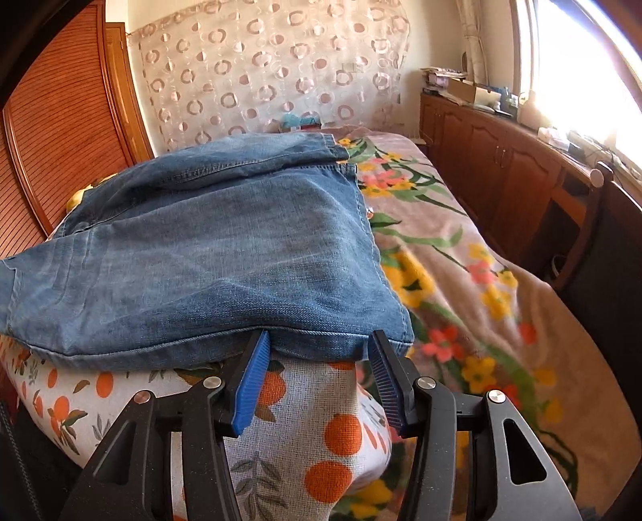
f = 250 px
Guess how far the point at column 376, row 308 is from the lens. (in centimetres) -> About 10.8 cm
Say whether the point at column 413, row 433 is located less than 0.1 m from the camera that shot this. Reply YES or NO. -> YES
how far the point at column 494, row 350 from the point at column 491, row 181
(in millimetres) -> About 1158 mm
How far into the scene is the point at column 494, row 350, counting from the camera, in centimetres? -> About 25.1 cm
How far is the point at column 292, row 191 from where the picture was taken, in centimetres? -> About 14.5 cm
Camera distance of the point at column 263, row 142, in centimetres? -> About 22.9 cm
